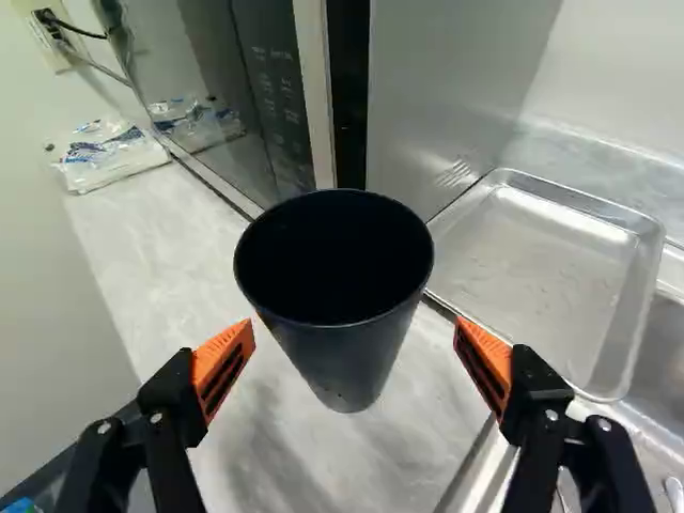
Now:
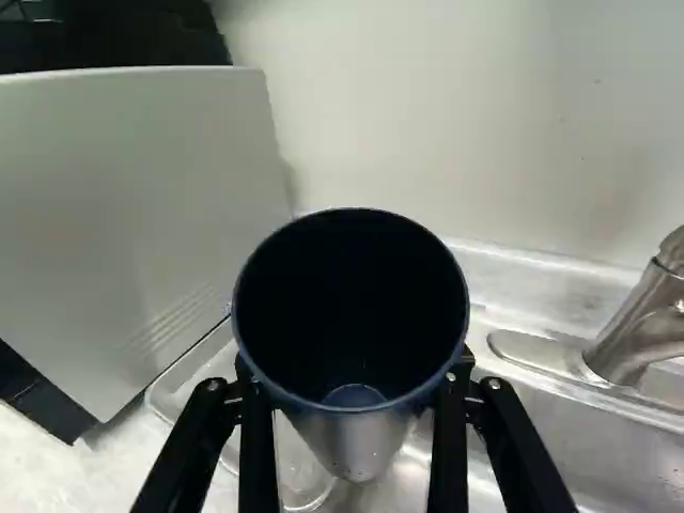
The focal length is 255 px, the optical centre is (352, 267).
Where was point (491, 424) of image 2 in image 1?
on the gripper
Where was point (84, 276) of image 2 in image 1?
[423, 110]
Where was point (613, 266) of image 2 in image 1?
out of view
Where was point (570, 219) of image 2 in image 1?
out of view
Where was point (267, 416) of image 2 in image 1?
on the gripper
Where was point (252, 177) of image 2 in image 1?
[531, 44]
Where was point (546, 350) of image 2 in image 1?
out of view
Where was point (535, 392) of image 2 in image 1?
out of view
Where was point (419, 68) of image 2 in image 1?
out of view
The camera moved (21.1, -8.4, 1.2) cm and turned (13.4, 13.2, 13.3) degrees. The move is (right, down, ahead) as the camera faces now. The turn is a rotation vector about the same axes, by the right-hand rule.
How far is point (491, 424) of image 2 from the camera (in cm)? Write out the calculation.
In image 1: it moves with the camera, so can't triangulate
Estimated depth ≈ 11.0 cm
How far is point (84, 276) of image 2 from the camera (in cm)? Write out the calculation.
In image 1: (423, 110)
Lens distortion: small
With the camera's turn undone = (423, 110) rotated by (-13.4, -13.2, -13.3) degrees = (332, 181)
Disparity in x = 332 − 84 = 248 px
Pixels from centre = 332 − 352 = -20 px
Depth = (focal length × move right − pixels from centre × move ahead) ÷ disparity = (255 × 21.1 − (-20) × 1.2) ÷ 248 = (5380.5 − (-24)) ÷ 248 = 5404.5 ÷ 248 = 21.8 cm
